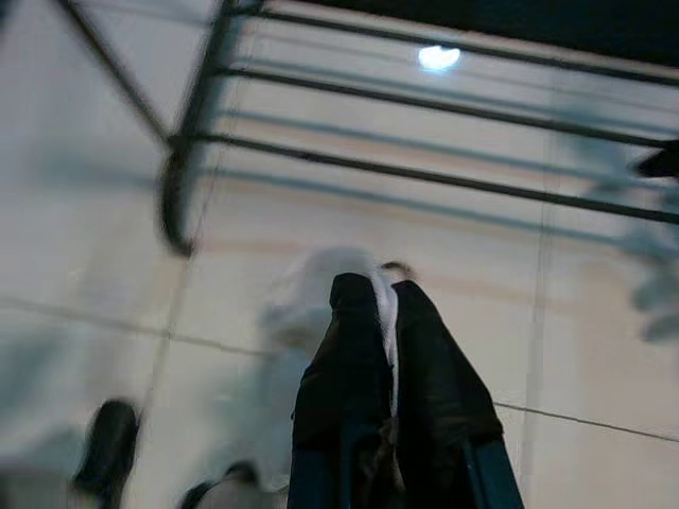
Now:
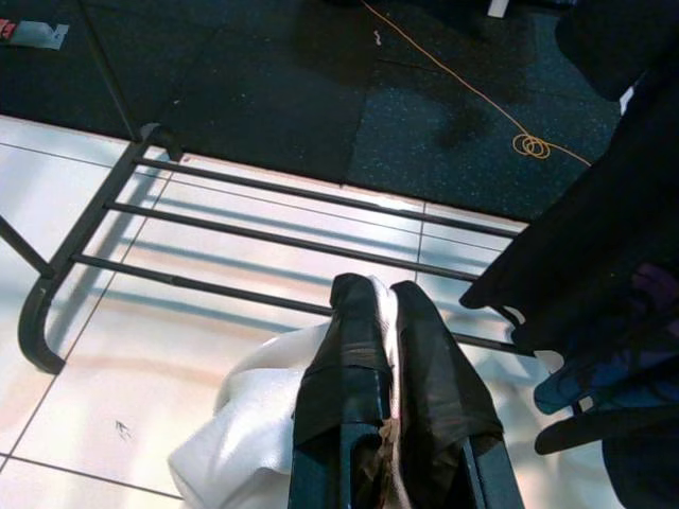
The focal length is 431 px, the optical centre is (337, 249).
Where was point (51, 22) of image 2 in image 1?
out of view
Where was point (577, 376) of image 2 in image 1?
out of view
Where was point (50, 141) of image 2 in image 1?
out of view
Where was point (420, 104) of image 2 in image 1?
out of view
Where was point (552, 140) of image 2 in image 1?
out of view
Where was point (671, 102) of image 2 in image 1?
out of view
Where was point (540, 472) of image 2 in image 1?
out of view
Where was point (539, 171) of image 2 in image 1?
out of view
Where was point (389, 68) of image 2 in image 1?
out of view
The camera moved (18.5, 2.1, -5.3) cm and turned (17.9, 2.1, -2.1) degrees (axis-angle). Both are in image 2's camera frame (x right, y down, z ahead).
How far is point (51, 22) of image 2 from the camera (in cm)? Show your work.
Same point in image 1: out of view, so can't triangulate
Estimated depth ~ 113.8 cm
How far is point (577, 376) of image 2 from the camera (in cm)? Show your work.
Same point in image 1: out of view, so can't triangulate
Estimated depth ~ 44.0 cm
